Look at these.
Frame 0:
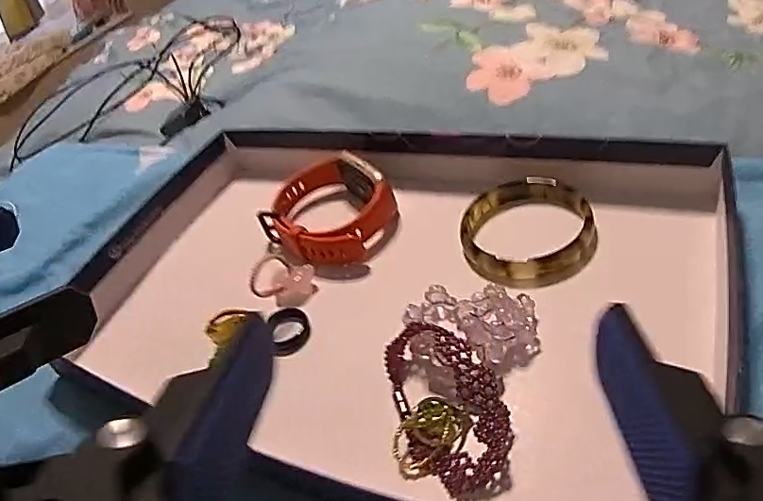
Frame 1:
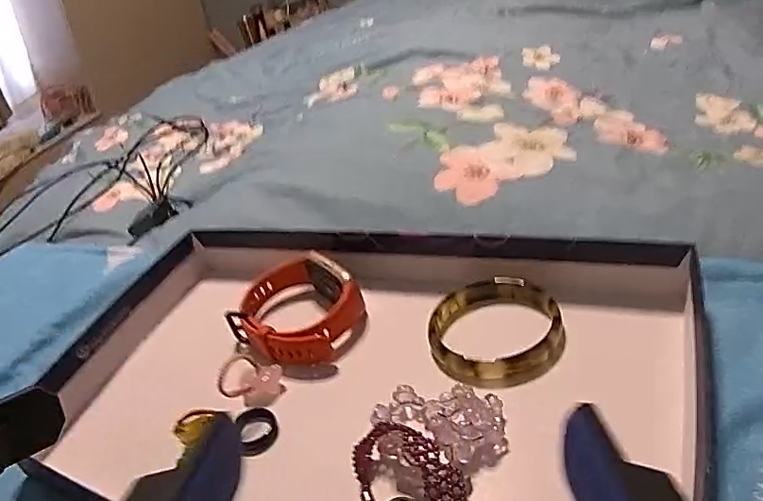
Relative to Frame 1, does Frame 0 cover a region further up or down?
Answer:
down
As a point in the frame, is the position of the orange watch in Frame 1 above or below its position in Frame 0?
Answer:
below
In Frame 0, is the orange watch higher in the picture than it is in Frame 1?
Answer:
yes
